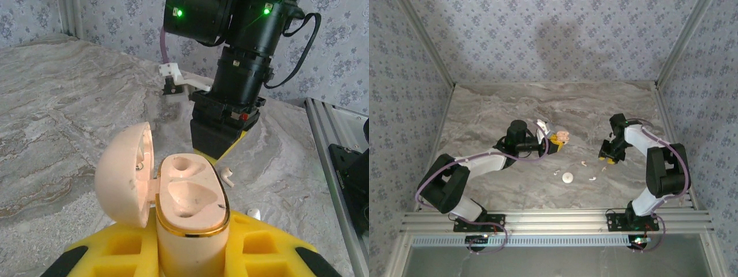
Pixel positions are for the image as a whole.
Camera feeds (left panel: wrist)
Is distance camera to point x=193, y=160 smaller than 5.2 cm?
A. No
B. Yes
A
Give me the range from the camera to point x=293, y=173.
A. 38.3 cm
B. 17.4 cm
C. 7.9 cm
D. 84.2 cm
A
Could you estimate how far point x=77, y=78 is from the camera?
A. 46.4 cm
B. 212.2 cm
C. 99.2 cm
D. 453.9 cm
A
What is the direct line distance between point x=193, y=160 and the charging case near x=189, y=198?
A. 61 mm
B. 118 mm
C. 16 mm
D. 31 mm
C
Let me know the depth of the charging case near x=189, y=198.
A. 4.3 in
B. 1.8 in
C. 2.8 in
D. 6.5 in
C
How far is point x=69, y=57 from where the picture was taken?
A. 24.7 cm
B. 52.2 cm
B
